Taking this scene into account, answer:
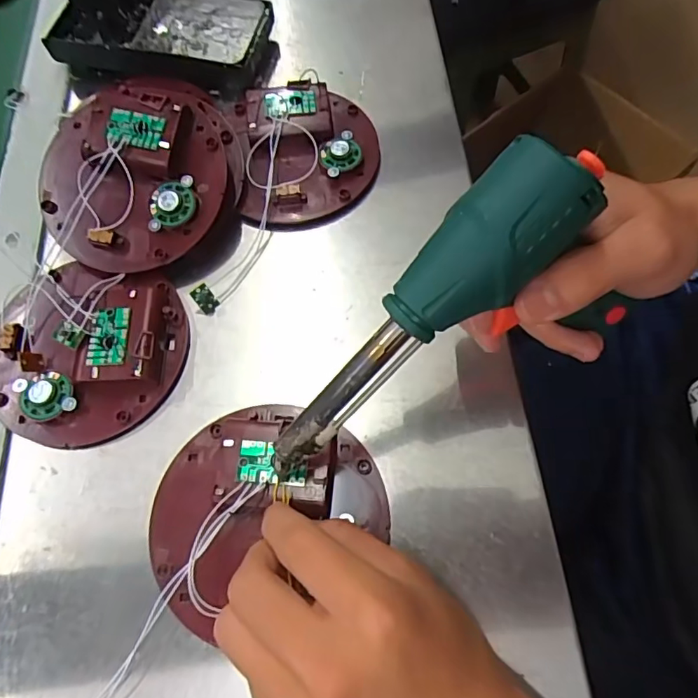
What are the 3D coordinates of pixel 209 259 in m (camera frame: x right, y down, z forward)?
(-0.092, -0.059, 0.347)

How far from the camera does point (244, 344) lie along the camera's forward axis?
326 millimetres

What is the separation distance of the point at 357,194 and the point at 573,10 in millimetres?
775

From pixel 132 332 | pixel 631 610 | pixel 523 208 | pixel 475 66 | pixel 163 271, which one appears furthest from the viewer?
pixel 475 66

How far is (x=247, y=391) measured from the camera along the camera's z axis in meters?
0.310

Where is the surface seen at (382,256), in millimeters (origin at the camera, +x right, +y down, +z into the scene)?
(22, -60, 344)

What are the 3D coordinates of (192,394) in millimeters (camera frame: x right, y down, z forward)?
(-92, 27, 312)

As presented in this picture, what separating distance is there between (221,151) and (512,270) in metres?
0.221

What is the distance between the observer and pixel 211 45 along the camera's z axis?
423 millimetres

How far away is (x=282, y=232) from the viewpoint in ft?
1.187

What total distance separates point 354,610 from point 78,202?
29.5 centimetres

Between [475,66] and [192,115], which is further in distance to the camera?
[475,66]

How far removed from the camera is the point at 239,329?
33.1 cm

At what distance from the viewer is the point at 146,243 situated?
1.080ft

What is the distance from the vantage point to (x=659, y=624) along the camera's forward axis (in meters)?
0.362

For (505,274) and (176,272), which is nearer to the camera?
(505,274)

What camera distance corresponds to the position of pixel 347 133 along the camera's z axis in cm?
37.3

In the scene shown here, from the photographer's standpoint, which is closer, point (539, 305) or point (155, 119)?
point (539, 305)

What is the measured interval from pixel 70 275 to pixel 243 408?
15.3 cm

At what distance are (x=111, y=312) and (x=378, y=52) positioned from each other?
0.308 m

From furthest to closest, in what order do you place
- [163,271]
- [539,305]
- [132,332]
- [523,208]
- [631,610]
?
[631,610] → [163,271] → [132,332] → [539,305] → [523,208]

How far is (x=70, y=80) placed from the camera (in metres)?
0.434

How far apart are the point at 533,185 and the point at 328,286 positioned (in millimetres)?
167
